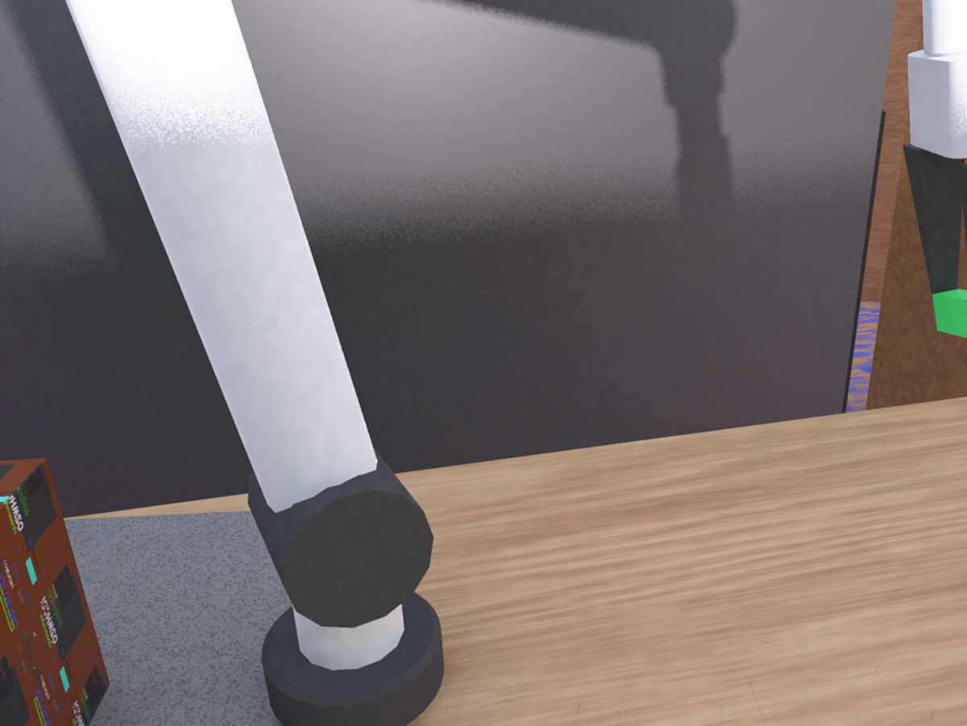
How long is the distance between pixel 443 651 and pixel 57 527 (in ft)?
0.761

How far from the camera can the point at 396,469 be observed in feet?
3.640

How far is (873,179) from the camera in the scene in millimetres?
2395

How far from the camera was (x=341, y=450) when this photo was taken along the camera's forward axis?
40.9cm

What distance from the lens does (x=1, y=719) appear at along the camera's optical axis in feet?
1.278

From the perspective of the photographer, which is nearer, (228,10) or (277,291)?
(228,10)

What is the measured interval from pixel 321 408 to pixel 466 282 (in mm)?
649

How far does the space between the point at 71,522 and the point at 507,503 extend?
34.9 centimetres

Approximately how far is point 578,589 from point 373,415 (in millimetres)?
556

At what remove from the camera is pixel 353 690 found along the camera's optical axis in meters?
0.441

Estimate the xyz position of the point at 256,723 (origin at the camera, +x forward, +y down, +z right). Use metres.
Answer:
(0.469, 0.201, -0.127)

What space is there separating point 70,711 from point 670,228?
2.745 ft

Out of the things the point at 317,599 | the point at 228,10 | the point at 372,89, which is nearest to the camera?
the point at 228,10

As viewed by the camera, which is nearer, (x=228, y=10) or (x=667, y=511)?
(x=228, y=10)

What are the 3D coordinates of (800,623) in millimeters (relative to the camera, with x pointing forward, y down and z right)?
(524, 162, 198)

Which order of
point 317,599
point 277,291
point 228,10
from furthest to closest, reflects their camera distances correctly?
point 317,599, point 277,291, point 228,10

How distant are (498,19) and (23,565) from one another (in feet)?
2.431

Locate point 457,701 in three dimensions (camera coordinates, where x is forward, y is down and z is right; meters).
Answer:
(0.477, 0.193, -0.015)

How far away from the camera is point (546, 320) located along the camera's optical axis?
3.511 feet

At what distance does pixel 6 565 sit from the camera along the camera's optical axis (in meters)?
0.399

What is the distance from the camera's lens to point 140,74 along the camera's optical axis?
0.320 meters

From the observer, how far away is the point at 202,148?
0.334 metres

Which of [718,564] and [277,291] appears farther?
[718,564]
